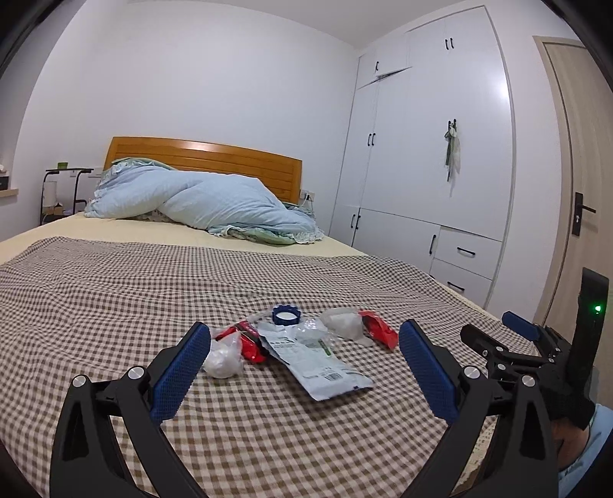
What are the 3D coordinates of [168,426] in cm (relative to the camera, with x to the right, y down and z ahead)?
(-12.4, 15.6, 14.8)

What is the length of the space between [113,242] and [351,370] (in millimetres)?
836

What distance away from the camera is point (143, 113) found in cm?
139.1

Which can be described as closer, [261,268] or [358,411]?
[358,411]

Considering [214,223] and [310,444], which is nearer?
[310,444]

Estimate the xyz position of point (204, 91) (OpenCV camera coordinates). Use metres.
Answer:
(-0.867, -1.458, 1.562)

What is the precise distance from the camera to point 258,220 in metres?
1.11

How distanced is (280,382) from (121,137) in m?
2.17

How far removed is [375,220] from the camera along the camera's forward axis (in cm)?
178.9

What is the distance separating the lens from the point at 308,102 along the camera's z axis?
1956 mm

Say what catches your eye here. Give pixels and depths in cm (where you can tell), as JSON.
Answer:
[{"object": "crumpled clear plastic wad", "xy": [224, 360]}, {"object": "red wrapper", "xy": [249, 343], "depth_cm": 30.2}, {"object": "brown-and-white checked blanket", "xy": [115, 307], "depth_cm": 30.4}, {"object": "flat white pouch", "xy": [318, 364], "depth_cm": 27.3}, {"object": "blue cap ring", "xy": [286, 315]}]

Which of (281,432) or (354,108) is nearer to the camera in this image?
(281,432)

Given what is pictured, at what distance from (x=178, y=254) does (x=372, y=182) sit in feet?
5.37

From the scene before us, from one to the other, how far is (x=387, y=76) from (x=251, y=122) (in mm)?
1336

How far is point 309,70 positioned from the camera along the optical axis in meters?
1.85

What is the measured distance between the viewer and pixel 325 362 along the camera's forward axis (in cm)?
28.4

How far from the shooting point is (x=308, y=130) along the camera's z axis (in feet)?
6.71

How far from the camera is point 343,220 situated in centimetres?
220.8
